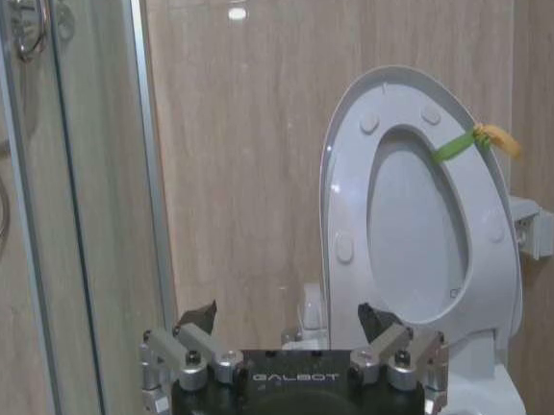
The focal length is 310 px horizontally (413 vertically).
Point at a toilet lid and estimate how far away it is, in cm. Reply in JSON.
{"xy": [419, 245], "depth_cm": 66.6}
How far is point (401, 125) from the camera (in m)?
0.645
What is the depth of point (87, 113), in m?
0.655
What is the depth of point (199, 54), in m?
0.871
